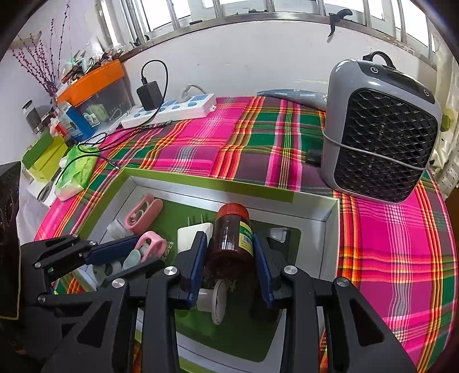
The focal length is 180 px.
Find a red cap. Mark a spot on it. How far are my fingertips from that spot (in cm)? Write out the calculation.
Where the fingertips would meet: pixel (229, 241), depth ≈ 12.9 cm
Red cap: pixel (235, 209), depth ≈ 13.1 cm
Ahead = object depth - fingertip depth = 13.1 - 12.9 = 0.2 cm
Right of the fingertips ≈ 0.4 cm
Down from the fingertips ≈ -2.4 cm
Distance = √(ahead² + right² + down²) = √(0.2² + 0.4² + (-2.4)²) = 2.4 cm
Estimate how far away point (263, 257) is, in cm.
9.1
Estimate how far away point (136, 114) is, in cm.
37.5
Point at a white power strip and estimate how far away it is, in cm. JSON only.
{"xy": [198, 106], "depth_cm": 30.7}
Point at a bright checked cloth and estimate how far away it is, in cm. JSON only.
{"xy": [239, 143], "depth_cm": 24.7}
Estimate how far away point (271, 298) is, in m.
0.07
